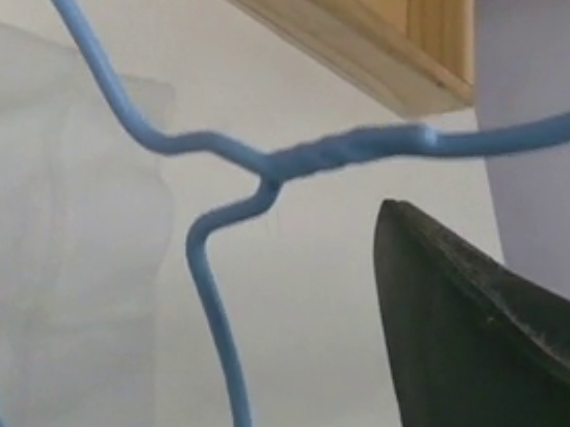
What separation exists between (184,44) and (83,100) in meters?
0.09

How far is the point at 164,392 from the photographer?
1.434 ft

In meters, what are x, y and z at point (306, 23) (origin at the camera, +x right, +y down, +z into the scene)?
(0.012, -0.115, 0.535)

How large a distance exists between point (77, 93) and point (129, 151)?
1.56 inches

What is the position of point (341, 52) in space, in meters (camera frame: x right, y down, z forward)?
(0.035, -0.103, 0.569)

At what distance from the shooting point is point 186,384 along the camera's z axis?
45.1cm

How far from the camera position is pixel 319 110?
1.890 feet

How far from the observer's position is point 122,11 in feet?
1.45

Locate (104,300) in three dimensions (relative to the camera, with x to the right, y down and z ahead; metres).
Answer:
(-0.084, 0.039, 0.410)

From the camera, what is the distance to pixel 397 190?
2.104 ft

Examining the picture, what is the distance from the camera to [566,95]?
77.7 cm

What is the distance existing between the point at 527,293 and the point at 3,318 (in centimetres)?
30.0

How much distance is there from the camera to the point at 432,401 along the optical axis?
0.11m

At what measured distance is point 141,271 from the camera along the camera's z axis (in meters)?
0.43

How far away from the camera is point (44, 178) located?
387 mm

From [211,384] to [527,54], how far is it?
467 millimetres
